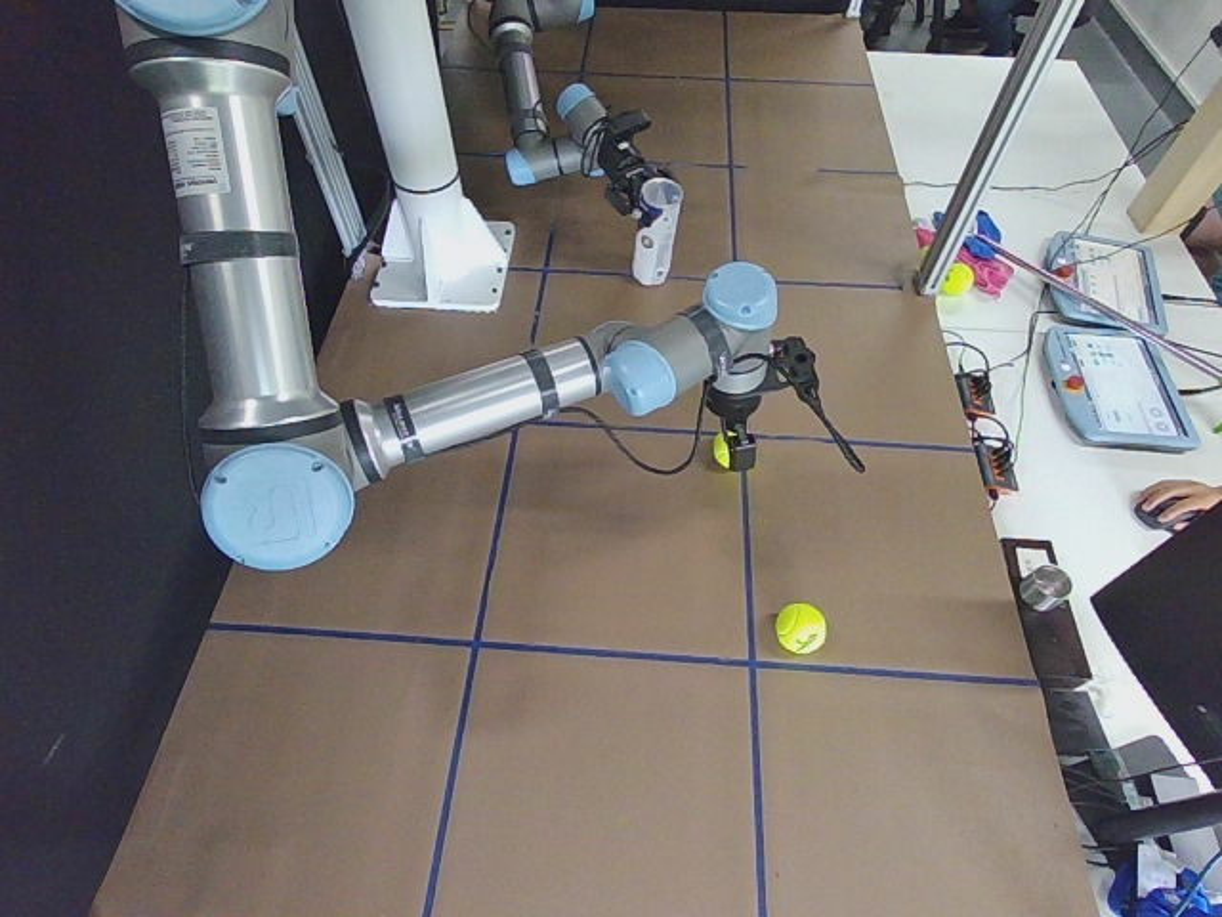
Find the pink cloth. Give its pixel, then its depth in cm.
(993, 276), 160.2 cm
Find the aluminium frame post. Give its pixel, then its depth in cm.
(961, 214), 128.2 cm
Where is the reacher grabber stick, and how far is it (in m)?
(1194, 354), 1.430 m
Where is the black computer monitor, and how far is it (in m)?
(1161, 619), 0.897 m
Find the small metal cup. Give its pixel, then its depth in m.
(1041, 587), 1.080 m
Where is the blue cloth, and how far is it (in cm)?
(988, 230), 170.1 cm
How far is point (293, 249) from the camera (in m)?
0.595
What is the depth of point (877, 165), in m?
1.702
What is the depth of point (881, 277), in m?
1.468
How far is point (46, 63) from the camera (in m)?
0.747
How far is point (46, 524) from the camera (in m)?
0.825
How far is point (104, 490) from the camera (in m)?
0.920
